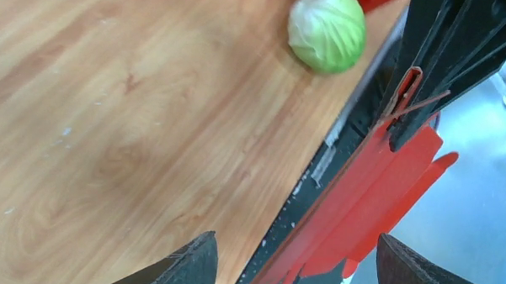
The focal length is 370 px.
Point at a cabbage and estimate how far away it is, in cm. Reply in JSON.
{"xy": [326, 19], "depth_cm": 40.5}
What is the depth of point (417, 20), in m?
0.161
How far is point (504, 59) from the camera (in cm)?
18.9
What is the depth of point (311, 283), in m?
0.430
